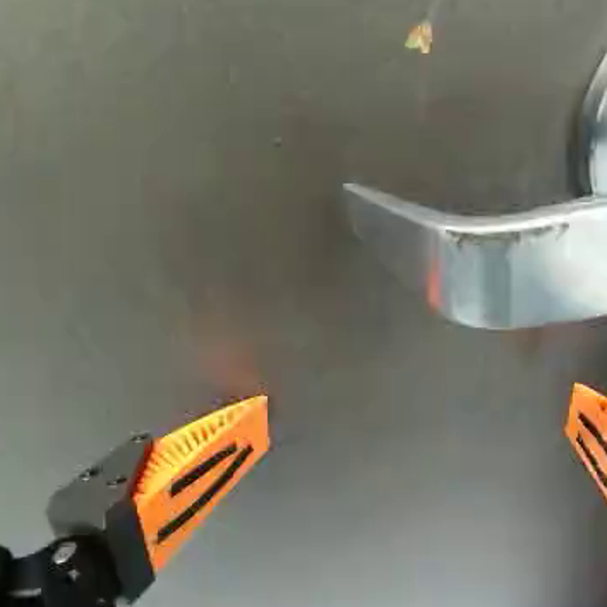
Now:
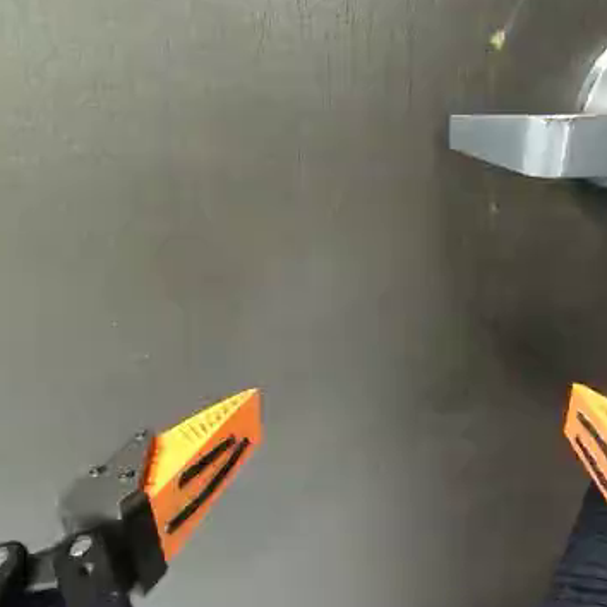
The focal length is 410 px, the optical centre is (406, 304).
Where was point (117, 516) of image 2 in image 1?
on the gripper
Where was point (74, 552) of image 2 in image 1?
on the gripper
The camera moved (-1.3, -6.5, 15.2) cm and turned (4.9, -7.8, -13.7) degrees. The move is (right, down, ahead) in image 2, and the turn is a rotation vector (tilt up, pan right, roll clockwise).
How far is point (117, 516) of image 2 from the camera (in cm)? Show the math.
Match in image 1: it moves with the camera, so can't triangulate
Estimated depth: about 10.6 cm
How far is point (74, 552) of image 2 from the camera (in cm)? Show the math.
Match in image 1: it moves with the camera, so can't triangulate
Estimated depth: about 9.8 cm
